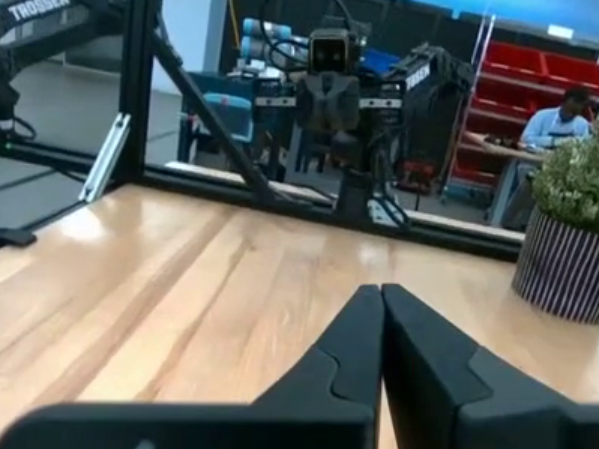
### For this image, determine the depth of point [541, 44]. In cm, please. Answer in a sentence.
I'd say 410.5 cm.

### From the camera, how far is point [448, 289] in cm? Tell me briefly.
Roughly 60.7 cm from the viewpoint.

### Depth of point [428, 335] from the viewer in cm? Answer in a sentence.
It's 7.7 cm away.

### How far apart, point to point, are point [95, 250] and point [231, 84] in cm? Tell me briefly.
Straight line: 217.3 cm.

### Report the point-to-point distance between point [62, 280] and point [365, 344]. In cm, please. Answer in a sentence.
I get 46.4 cm.

